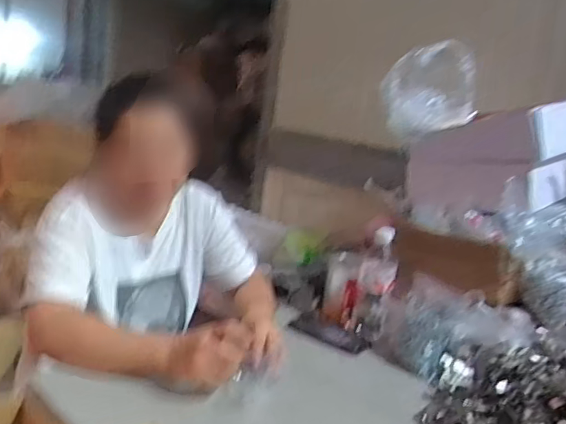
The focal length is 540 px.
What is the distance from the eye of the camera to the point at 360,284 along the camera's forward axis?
1092 millimetres

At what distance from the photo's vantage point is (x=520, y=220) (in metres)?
1.01

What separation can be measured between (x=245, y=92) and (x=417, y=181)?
185.6 cm

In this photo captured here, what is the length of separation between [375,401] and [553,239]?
0.48 meters

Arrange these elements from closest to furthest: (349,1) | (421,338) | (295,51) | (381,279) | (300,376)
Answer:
1. (300,376)
2. (421,338)
3. (381,279)
4. (349,1)
5. (295,51)

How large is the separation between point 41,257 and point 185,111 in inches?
71.48

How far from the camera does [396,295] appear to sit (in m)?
1.07

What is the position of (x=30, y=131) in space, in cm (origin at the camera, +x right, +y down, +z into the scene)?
(-111.6, -35.8, 237.1)

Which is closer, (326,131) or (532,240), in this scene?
(532,240)

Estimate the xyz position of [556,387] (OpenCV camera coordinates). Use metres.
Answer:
(0.351, 0.225, 0.687)

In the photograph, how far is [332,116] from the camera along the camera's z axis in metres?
1.54

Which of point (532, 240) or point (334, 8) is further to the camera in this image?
point (334, 8)

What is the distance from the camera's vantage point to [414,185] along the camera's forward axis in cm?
118.7

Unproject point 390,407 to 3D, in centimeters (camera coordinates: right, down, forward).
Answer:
(16.4, 30.1, 82.3)

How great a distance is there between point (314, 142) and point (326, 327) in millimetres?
645

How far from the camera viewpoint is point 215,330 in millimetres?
770

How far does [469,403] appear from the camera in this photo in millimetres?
792

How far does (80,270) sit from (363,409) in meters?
0.53

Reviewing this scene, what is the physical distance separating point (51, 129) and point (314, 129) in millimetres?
1345

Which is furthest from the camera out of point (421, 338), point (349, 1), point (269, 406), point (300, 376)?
point (349, 1)

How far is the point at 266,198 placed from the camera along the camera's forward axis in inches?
71.64

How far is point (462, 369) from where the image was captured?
91.2cm

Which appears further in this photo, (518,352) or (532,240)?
(532,240)
